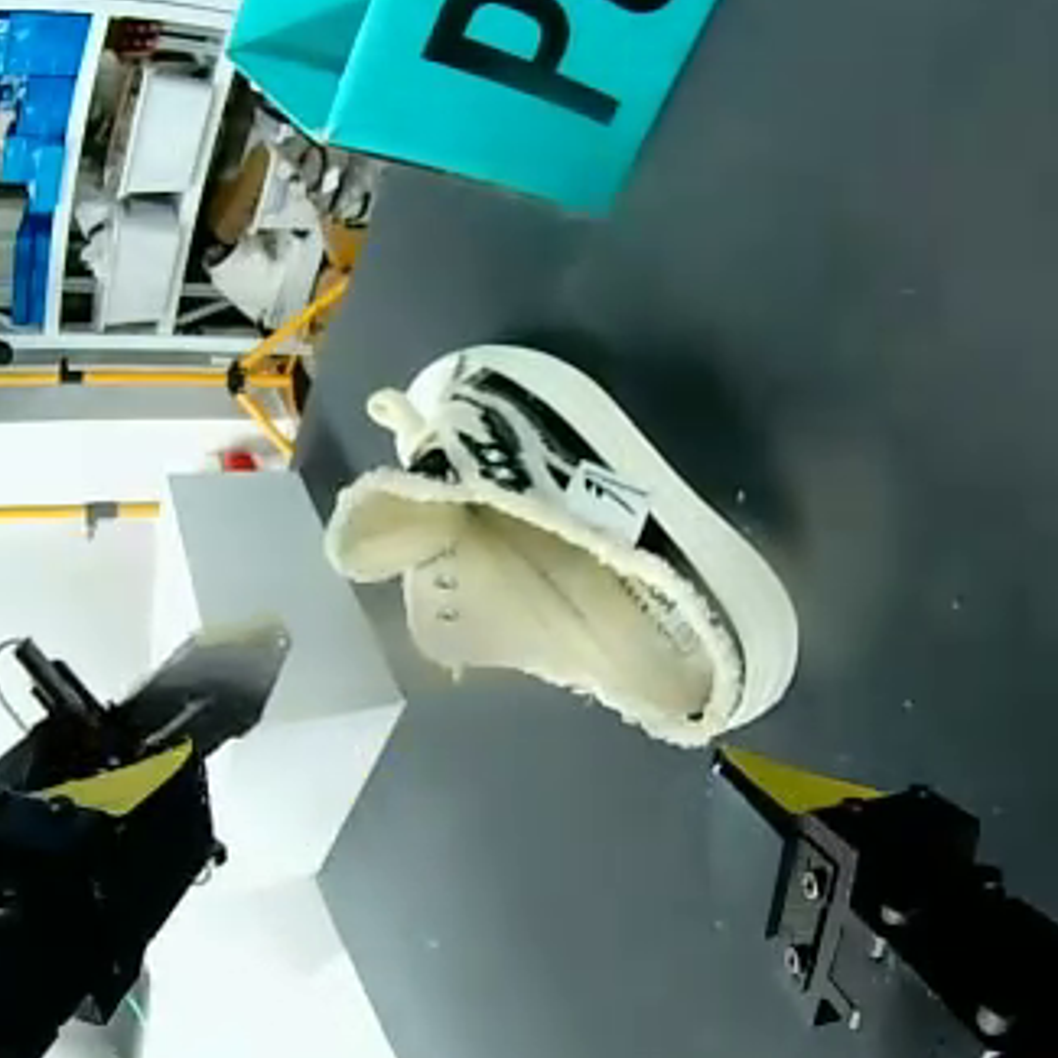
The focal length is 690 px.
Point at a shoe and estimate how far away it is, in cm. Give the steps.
Pixel: (558, 581)
Edges: (453, 674), (663, 456)
Size in the image = √((663 − 453)² + (674 − 456)²) = 303 px
True size ≈ 12.7 cm
Distance = focal length × true size / size in the image = 690 × 12.7 / 303 = 28.9 cm
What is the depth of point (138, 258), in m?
1.92
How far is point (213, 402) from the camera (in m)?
2.29
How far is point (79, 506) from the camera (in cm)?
143.0
